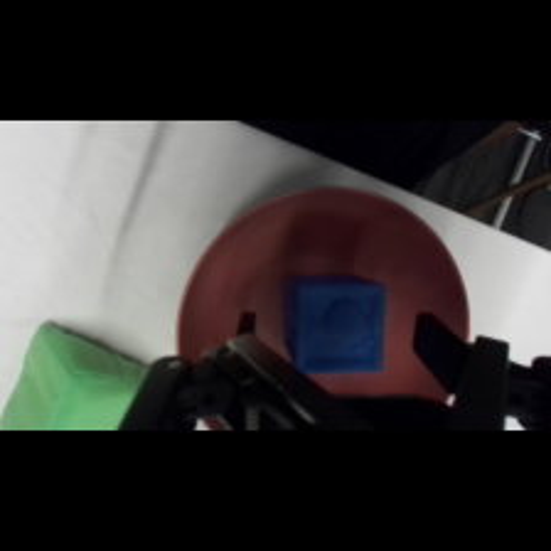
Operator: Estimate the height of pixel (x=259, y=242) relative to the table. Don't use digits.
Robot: two centimetres
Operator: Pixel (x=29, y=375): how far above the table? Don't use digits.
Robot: two centimetres
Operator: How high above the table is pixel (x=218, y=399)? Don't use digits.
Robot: thirteen centimetres
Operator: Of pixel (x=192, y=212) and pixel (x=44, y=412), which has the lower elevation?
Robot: pixel (x=192, y=212)
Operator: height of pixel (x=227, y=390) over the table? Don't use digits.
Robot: thirteen centimetres
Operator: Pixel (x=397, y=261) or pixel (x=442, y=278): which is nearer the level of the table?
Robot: pixel (x=397, y=261)
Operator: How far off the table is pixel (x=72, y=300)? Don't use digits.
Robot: zero centimetres
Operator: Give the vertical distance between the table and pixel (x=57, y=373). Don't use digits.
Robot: four centimetres
